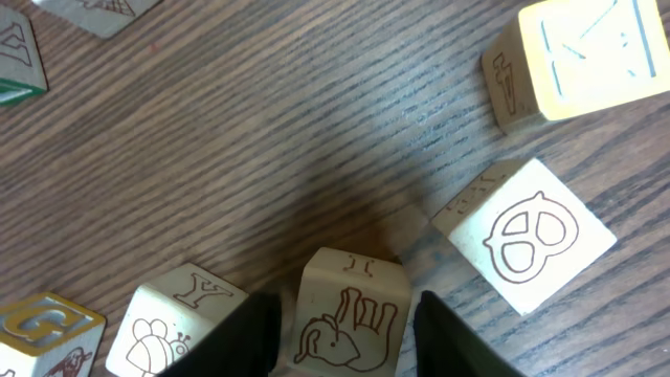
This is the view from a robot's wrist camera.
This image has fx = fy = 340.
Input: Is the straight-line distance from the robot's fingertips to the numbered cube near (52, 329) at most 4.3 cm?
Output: no
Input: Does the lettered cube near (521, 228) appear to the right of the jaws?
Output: yes
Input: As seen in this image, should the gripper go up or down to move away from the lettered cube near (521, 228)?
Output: down
